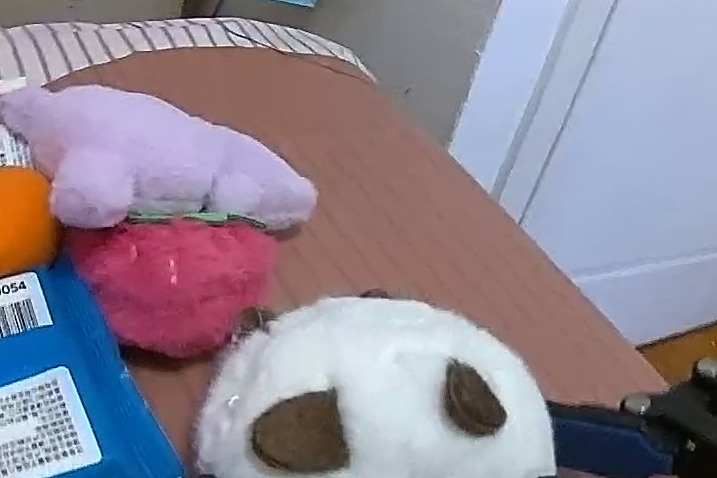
### If the picture were mirrored horizontally, on which side of the purple plush at (156, 165) would the round white panda plush at (376, 450) show up, right or left? Format: JSON
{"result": "left"}

### In a top-to-bottom list of what's in the photo, would the pink fuzzy plush at (176, 285) be placed ahead of the purple plush at (156, 165)? Format: JSON
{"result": "no"}

### To line the purple plush at (156, 165) up vertically with the round white panda plush at (376, 450) in the picture, must the purple plush at (156, 165) slide to the right? Format: JSON
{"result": "yes"}

